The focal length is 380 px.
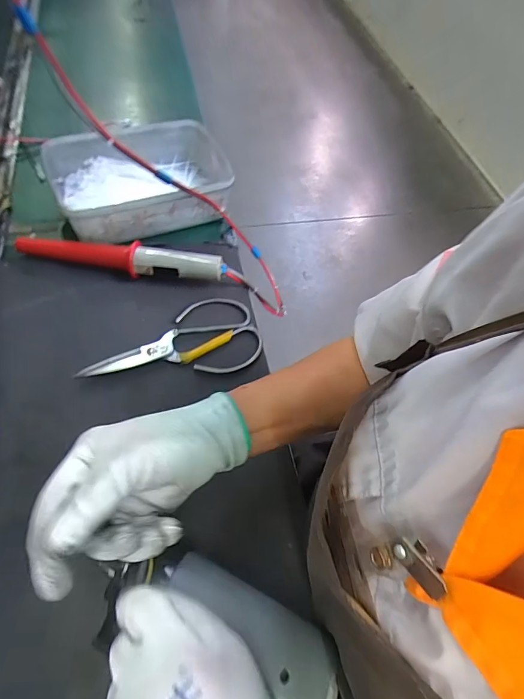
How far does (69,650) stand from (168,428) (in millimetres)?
193

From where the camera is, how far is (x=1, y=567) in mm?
315

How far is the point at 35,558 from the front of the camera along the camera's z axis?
22.3 cm

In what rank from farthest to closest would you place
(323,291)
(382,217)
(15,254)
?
(382,217), (323,291), (15,254)

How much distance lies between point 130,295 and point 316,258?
1.151 metres

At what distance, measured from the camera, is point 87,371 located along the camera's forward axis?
1.314ft

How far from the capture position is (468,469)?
0.170 m

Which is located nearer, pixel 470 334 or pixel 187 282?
pixel 470 334

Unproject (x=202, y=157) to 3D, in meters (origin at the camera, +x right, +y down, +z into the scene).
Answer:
(-0.091, -0.296, 0.588)

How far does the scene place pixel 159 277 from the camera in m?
0.472

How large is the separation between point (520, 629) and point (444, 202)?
190.6cm

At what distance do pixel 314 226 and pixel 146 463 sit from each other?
5.043ft

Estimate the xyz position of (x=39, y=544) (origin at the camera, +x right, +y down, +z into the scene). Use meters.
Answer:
(-0.131, 0.115, 0.225)

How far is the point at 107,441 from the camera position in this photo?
10.17 inches

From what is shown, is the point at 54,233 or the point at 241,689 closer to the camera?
the point at 241,689

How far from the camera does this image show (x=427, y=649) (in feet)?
0.508

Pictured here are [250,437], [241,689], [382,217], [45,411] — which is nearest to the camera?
[241,689]

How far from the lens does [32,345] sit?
0.431 metres

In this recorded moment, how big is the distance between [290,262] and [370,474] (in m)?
1.341

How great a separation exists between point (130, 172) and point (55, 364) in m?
0.297

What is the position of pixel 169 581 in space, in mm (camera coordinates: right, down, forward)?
(-65, 163, 268)

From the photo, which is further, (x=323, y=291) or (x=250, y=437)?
(x=323, y=291)

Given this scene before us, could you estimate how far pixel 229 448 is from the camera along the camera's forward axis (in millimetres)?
291
